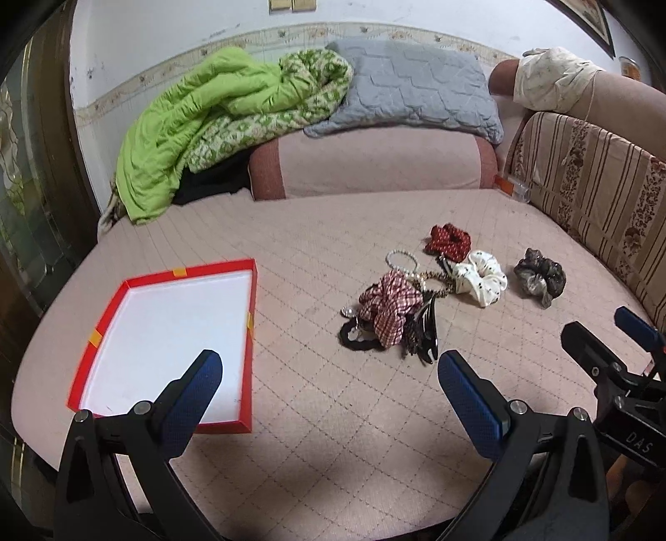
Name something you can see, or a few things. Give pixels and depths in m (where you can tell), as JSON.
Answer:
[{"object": "striped sofa cushion", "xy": [591, 183]}, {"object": "white scrunchie", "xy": [481, 277]}, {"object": "grey pillow", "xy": [412, 92], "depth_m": 0.584}, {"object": "pink bolster", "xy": [375, 167], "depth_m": 0.661}, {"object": "red-rimmed tray", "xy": [250, 316], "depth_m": 0.290}, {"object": "red dotted scrunchie", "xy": [448, 244], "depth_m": 0.402}]

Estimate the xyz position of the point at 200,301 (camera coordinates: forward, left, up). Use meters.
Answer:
(0.339, 0.190, -0.034)

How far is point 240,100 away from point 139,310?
62.0 centimetres

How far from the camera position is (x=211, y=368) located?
0.09 meters

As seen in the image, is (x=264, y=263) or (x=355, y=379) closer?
(x=355, y=379)

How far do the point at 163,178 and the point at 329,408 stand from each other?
2.432 feet

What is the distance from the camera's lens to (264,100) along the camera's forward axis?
57.1 cm

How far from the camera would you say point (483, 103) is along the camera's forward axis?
594 millimetres

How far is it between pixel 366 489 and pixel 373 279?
28.3cm

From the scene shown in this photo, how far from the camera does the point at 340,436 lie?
0.20 meters

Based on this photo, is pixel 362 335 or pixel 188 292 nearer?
pixel 362 335

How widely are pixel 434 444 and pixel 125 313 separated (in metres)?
0.47

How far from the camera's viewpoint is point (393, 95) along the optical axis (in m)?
0.58

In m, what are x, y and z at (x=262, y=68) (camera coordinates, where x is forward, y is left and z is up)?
(0.577, 0.212, 0.654)

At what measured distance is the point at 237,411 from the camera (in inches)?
8.49

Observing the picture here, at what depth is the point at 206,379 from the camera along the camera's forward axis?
0.09m

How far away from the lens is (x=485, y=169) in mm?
670

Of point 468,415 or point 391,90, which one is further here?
point 391,90
